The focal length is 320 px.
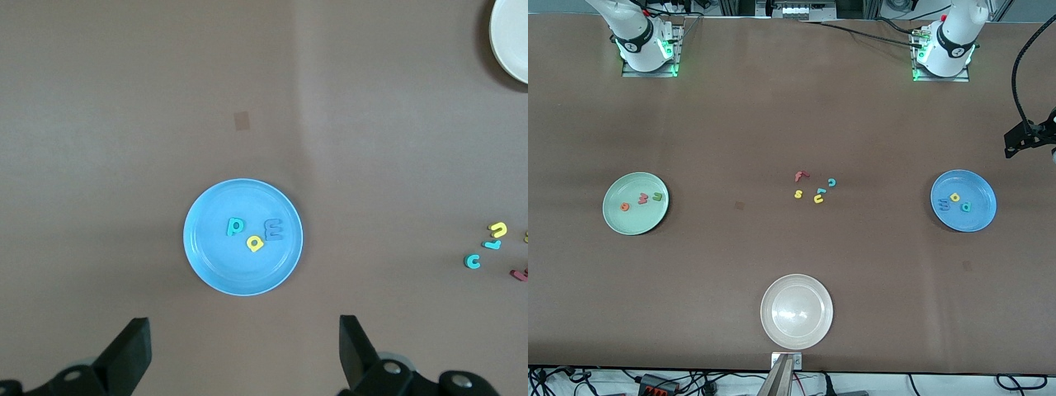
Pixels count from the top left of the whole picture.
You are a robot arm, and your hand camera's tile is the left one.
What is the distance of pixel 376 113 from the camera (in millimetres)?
530

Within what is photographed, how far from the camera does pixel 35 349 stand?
57.9 cm

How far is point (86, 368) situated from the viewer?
0.109m

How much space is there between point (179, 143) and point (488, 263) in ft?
1.876

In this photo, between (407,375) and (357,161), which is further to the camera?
(357,161)

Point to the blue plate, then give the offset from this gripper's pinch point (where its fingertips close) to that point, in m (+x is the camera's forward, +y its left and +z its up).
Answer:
(214, 264), offset (0.385, 0.080, -0.047)

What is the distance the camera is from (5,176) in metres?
0.550

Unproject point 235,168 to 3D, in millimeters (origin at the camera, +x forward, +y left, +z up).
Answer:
(543, 53, 56)

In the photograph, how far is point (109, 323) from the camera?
57.2 centimetres

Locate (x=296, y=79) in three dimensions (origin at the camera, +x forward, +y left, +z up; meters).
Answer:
(0.528, -0.050, 0.202)

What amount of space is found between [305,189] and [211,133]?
185 millimetres

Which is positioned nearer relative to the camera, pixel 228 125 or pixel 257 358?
pixel 228 125

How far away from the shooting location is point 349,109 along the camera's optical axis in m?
0.531

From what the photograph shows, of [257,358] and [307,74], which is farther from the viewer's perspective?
[257,358]

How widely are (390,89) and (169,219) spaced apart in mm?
432

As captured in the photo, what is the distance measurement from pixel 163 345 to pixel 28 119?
0.459 metres

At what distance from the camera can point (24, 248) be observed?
562 millimetres

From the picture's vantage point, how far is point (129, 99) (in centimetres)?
53.5
